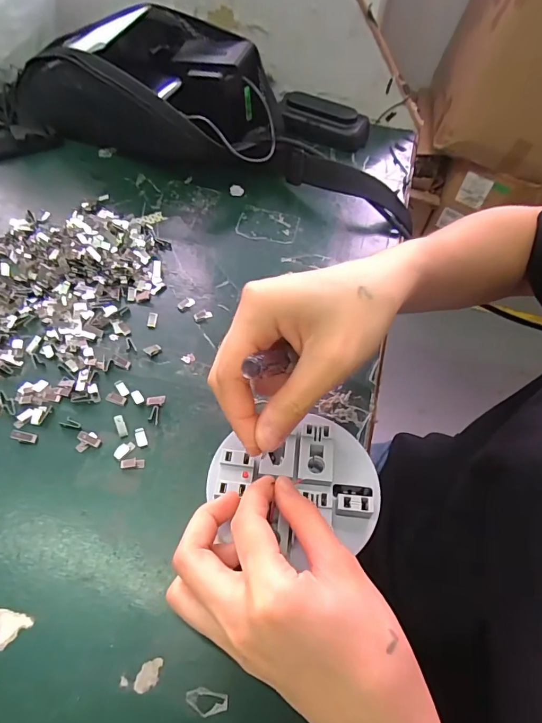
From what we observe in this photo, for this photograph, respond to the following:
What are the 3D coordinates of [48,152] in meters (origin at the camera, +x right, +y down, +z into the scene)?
(-0.229, -0.210, 0.459)

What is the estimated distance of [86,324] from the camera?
32.8cm

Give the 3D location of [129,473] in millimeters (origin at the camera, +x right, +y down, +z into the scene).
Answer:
(-90, 73, 261)

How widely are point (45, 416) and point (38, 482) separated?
0.046m

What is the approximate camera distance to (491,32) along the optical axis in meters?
1.123

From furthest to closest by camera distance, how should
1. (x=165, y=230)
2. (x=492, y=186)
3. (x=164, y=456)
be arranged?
1. (x=492, y=186)
2. (x=165, y=230)
3. (x=164, y=456)

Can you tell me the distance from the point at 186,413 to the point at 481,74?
1.312 m

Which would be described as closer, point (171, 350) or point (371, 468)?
point (371, 468)

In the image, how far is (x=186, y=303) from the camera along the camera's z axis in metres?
0.348

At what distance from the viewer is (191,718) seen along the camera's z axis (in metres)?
0.189

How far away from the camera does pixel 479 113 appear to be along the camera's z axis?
1.197 meters

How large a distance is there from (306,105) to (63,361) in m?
0.391

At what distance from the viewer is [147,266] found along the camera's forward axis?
14.48 inches

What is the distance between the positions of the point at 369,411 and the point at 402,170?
312 millimetres

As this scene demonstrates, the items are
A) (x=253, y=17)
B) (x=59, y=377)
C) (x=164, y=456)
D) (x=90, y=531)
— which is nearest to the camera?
(x=90, y=531)

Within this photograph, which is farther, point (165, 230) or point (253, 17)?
point (253, 17)

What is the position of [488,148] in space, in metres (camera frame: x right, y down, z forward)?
(0.600, -0.575, 1.225)

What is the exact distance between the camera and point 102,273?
0.355 meters

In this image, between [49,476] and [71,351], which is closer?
[49,476]

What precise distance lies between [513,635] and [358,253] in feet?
1.029

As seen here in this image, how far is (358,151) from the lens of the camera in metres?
0.496

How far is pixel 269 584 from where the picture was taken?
163 millimetres

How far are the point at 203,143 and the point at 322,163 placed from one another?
0.112 m
